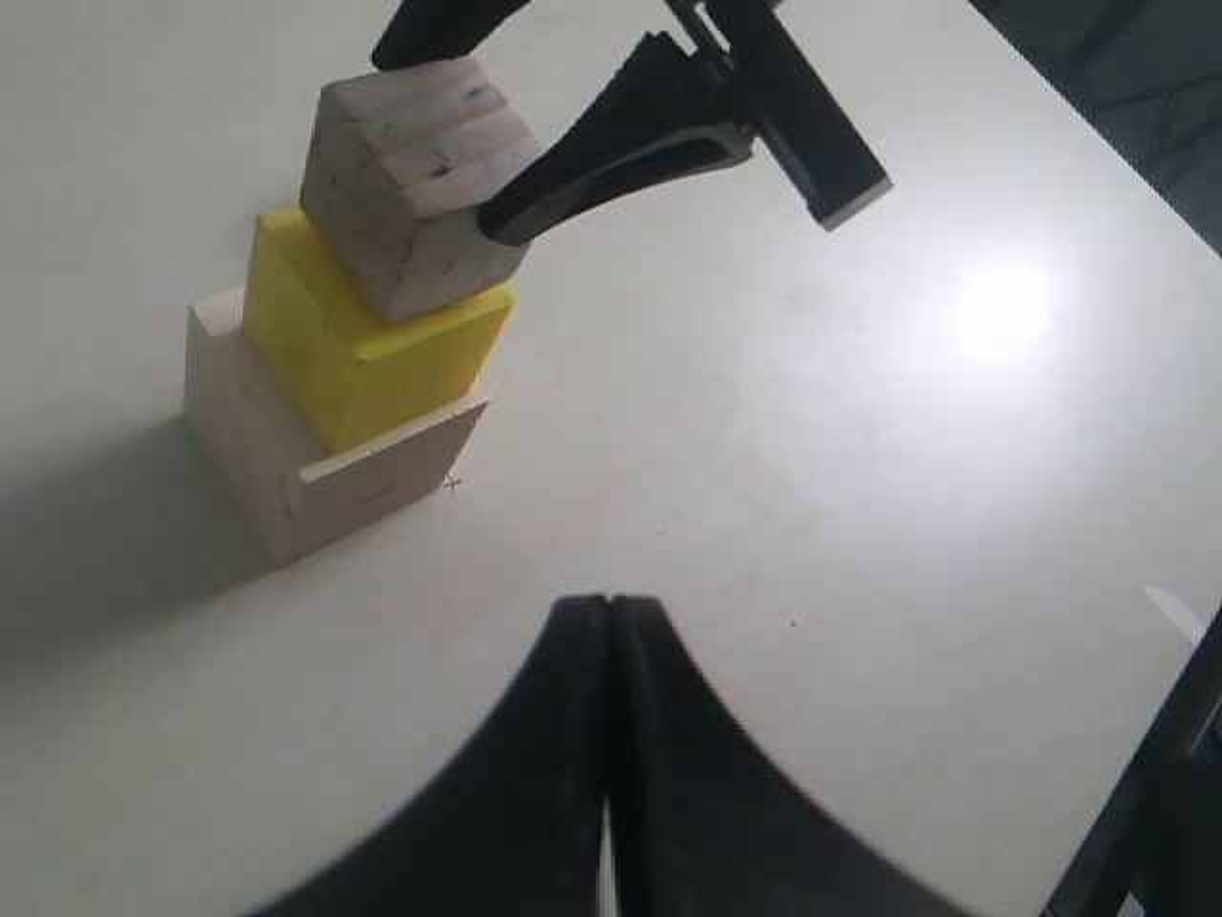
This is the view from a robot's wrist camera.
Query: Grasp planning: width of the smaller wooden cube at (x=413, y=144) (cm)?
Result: about 6.8 cm
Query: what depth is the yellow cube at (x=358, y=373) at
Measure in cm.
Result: about 28.0 cm
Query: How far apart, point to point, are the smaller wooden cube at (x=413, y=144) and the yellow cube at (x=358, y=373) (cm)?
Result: about 7.0 cm
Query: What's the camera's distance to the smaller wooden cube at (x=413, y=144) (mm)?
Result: about 252 mm
